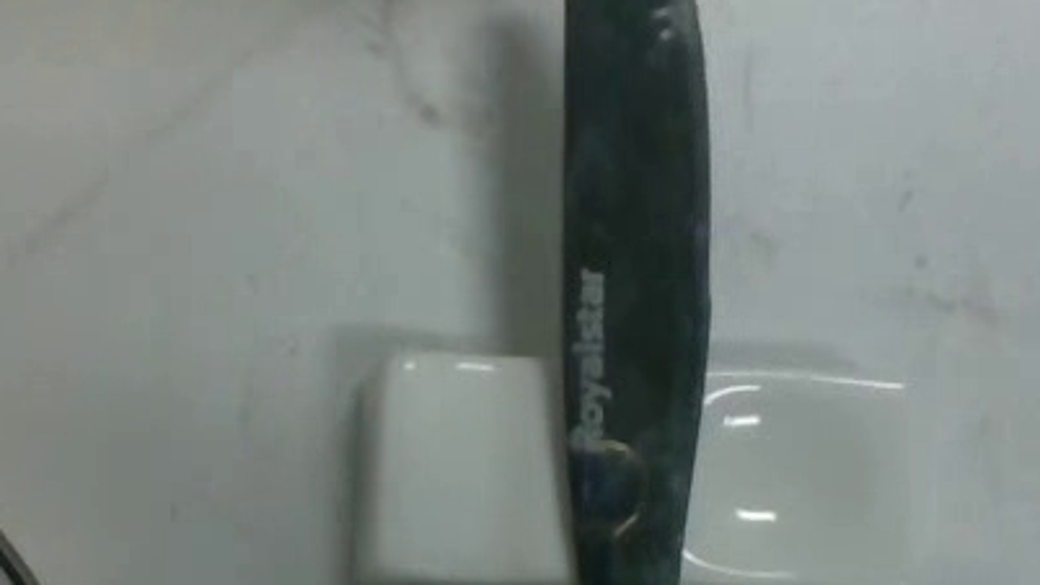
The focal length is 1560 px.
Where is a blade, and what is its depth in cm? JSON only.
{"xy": [637, 104], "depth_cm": 19.1}
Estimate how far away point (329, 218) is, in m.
0.216
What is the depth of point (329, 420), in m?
0.213
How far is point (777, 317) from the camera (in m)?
0.216
